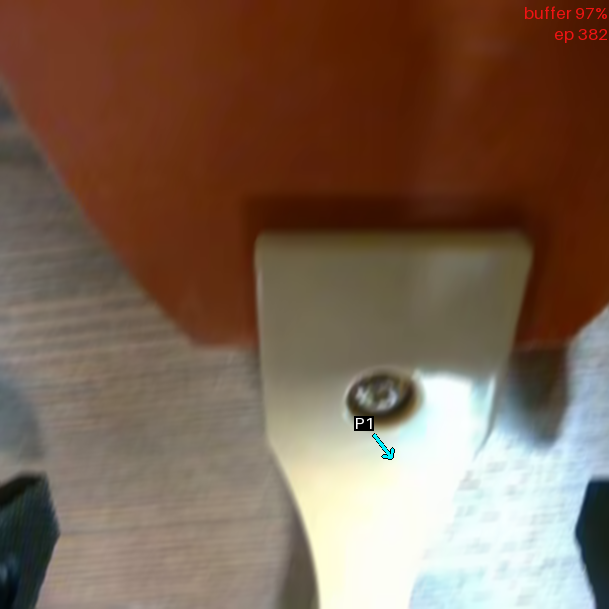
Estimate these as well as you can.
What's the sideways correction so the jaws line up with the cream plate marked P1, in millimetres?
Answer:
13 millimetres to the right
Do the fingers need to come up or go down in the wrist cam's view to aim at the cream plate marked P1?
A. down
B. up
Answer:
B. up
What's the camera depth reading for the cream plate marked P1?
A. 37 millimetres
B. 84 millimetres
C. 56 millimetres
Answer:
B. 84 millimetres
